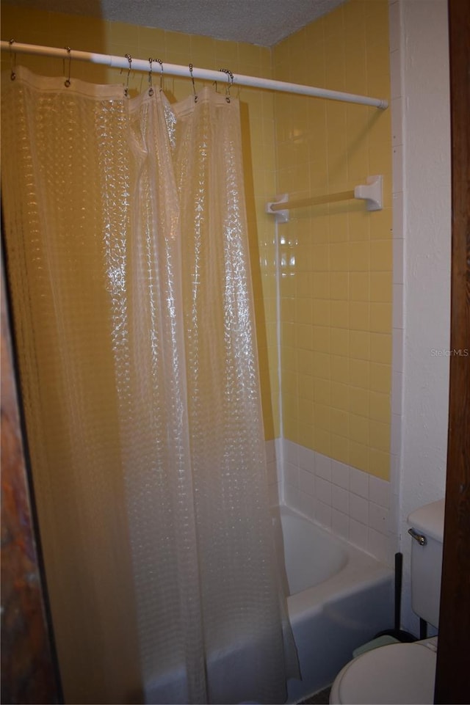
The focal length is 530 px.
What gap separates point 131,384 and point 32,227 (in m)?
0.49

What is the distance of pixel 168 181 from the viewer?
1459 millimetres

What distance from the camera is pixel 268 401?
101 inches

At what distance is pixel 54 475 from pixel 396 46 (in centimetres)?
175

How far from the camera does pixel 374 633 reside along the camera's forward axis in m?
2.05

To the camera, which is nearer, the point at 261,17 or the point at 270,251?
the point at 261,17

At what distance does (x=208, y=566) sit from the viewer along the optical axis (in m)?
1.68

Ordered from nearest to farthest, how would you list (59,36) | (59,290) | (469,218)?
(469,218), (59,290), (59,36)

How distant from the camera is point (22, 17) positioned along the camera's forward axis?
1.91 metres

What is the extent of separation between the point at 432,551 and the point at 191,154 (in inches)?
54.5

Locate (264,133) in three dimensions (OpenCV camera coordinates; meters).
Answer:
(0.13, -1.01, 2.45)

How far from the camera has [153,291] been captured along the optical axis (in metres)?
1.49

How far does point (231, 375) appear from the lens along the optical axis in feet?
5.39

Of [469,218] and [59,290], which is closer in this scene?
[469,218]

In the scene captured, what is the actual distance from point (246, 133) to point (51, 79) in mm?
1204

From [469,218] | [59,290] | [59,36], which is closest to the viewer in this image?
[469,218]

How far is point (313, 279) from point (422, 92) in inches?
32.7

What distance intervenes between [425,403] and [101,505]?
114 cm

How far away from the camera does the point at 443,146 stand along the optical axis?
171 cm

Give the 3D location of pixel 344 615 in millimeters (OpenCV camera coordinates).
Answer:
(398, 958, 1946)

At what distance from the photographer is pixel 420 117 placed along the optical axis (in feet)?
5.82

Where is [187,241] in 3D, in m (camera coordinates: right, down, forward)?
(-0.14, -0.32, 1.55)

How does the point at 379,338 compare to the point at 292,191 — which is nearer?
the point at 379,338
